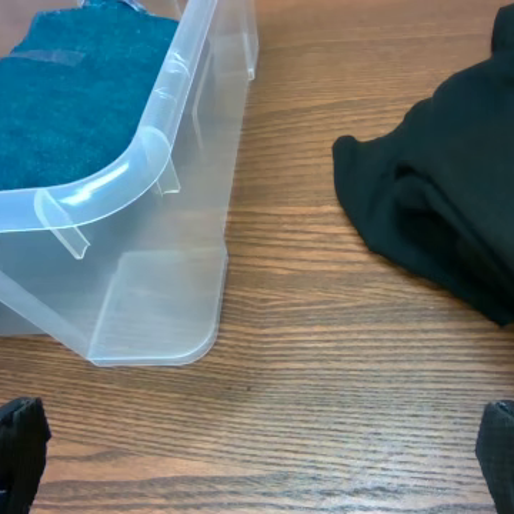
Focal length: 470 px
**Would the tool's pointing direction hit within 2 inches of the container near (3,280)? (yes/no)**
No

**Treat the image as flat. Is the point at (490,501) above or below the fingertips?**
Below

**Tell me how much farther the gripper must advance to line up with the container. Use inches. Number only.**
3.3

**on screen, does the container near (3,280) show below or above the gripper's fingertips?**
Above

